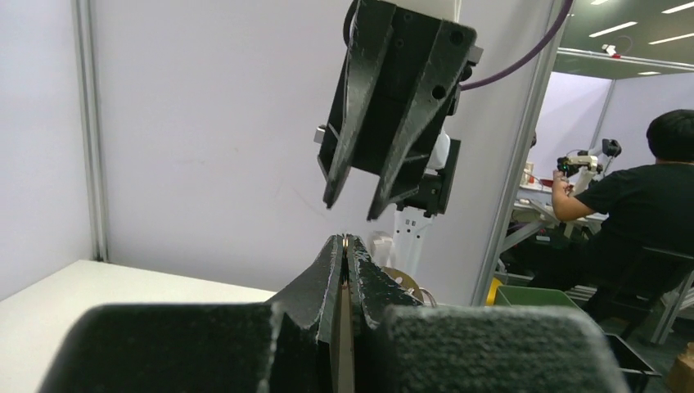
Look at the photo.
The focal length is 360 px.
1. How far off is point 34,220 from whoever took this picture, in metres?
Around 0.765 m
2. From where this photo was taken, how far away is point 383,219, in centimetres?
Around 86.7 cm
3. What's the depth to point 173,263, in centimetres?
Around 94.9 cm
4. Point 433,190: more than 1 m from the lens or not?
Nope
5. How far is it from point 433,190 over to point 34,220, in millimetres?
Around 848 mm
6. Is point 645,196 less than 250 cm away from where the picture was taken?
Yep
